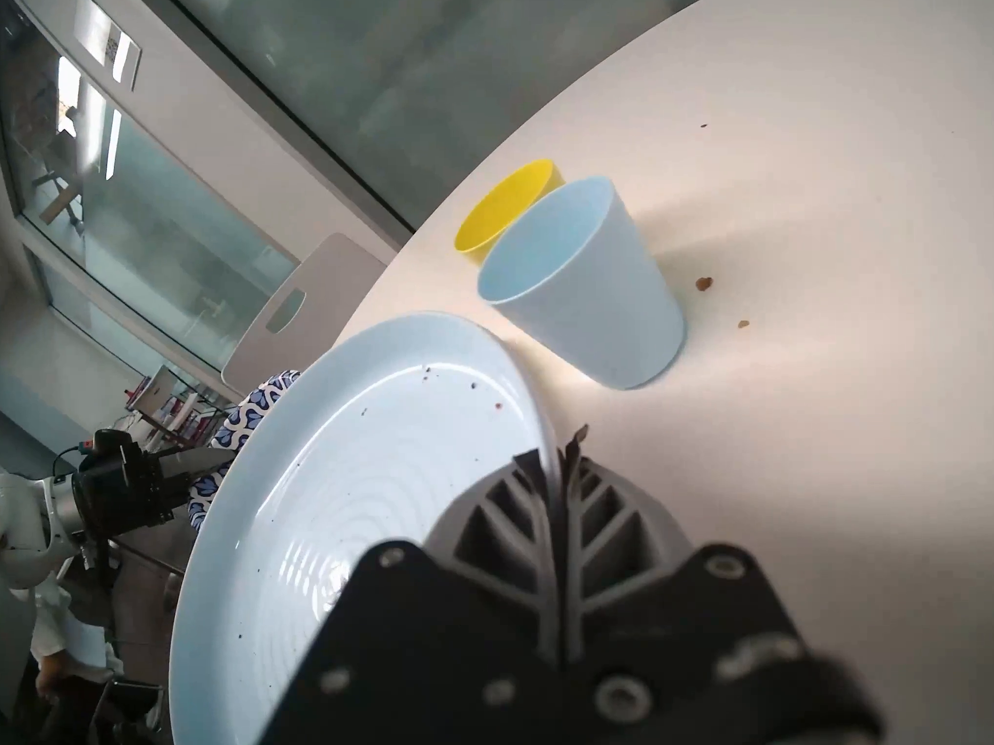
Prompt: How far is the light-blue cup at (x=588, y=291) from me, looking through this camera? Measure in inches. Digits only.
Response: 7.3

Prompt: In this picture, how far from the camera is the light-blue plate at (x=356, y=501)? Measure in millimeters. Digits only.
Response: 205

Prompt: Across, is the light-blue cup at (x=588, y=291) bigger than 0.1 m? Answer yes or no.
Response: No.

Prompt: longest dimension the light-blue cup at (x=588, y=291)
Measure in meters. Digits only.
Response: 0.103

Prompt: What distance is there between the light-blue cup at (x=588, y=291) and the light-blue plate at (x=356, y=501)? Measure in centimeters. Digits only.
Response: 13.8

